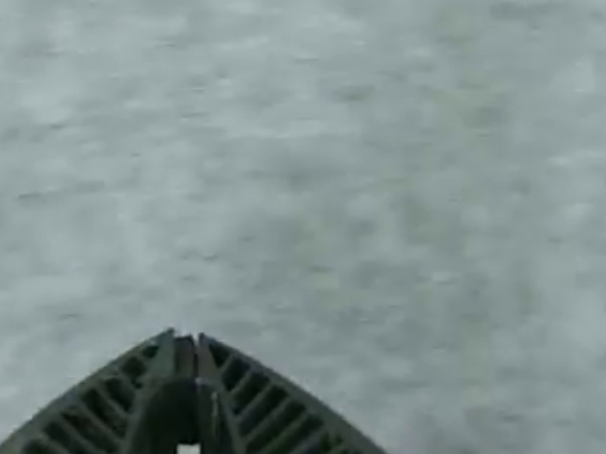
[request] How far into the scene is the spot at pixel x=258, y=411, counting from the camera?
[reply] 116 mm
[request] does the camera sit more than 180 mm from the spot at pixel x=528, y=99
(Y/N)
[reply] Y
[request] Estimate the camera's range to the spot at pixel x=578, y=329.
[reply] 223 mm
